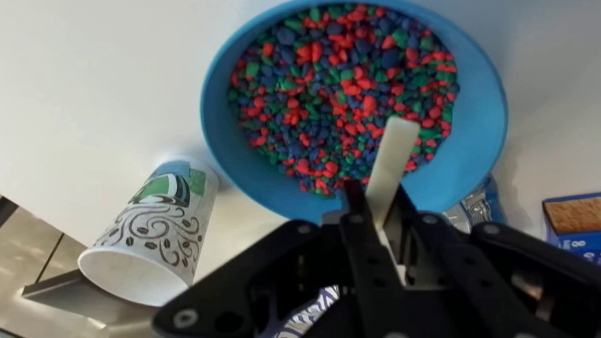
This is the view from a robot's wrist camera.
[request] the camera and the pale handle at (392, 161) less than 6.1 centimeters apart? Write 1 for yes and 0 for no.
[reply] 0
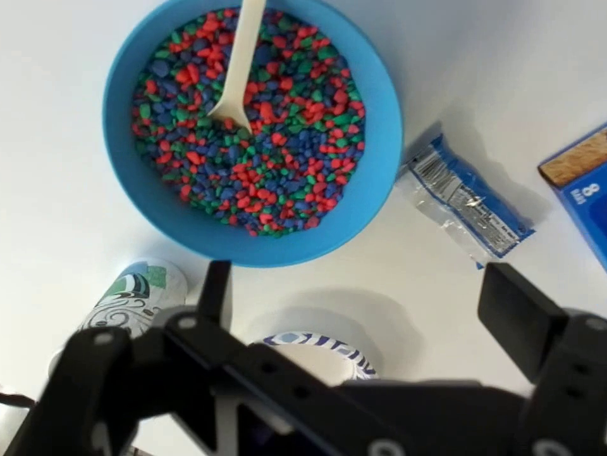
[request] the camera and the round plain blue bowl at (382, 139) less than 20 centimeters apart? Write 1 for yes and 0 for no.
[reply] 0
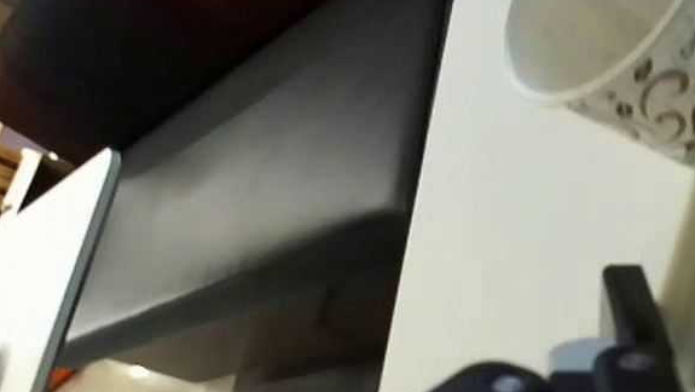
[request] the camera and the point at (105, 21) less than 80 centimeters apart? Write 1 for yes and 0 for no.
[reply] 0
